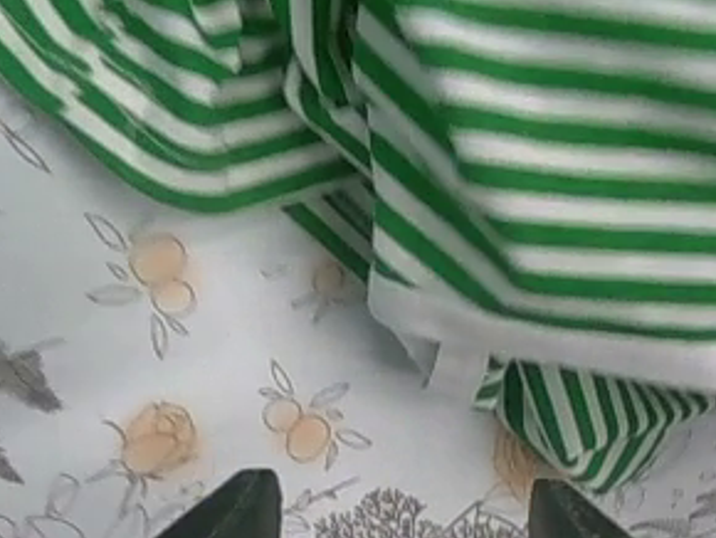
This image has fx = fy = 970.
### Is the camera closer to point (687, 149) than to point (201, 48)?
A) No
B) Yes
B) Yes

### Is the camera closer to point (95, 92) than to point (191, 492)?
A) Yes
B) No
A) Yes

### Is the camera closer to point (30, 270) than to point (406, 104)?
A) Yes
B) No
B) No

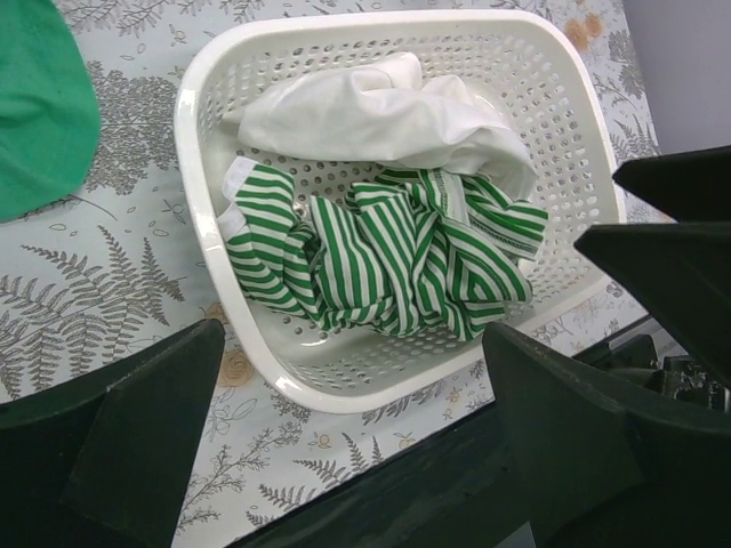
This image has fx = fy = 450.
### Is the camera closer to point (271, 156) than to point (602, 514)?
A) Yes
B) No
B) No

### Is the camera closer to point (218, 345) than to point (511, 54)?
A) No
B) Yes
B) Yes

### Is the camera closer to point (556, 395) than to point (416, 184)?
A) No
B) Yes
B) Yes

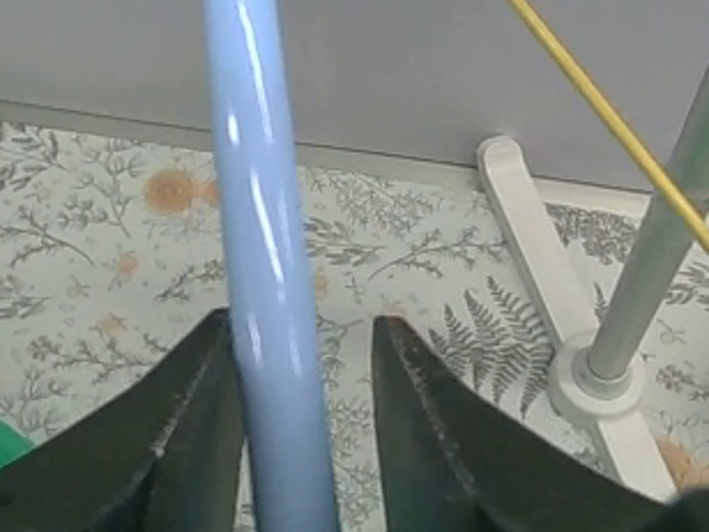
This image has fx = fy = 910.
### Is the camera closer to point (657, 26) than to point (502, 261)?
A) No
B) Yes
B) Yes

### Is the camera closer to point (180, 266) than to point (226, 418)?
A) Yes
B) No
B) No

